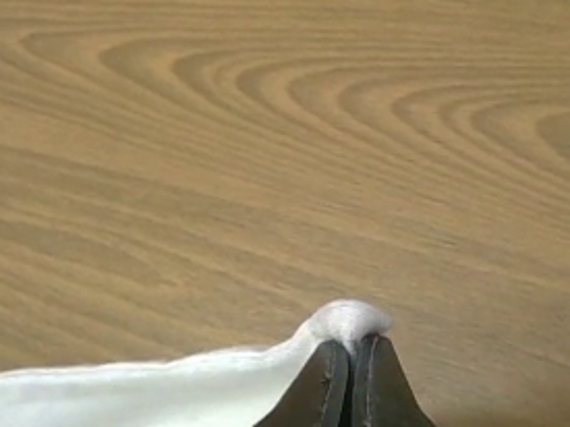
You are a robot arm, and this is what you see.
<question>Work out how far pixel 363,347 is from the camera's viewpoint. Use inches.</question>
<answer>5.4 inches</answer>
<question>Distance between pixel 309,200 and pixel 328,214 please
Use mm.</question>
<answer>9 millimeters</answer>
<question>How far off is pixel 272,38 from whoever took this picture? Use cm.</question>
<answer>28.8 centimeters</answer>
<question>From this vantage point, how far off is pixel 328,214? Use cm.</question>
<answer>25.4 centimeters</answer>
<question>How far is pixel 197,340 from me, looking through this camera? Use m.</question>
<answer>0.260 meters</answer>
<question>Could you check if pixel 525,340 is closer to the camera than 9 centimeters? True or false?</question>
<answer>false</answer>
